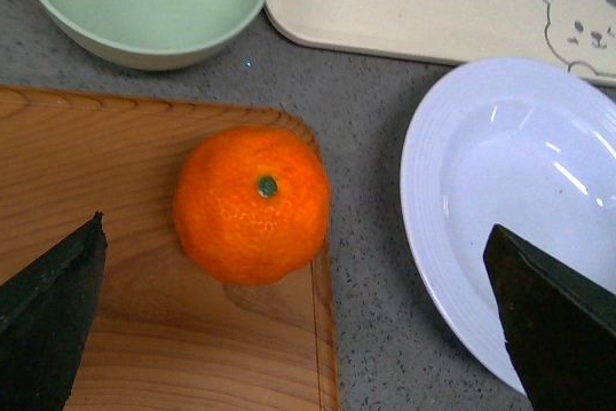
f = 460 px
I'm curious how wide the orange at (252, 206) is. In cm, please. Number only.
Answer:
6.8
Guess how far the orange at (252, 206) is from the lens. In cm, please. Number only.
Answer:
18.2
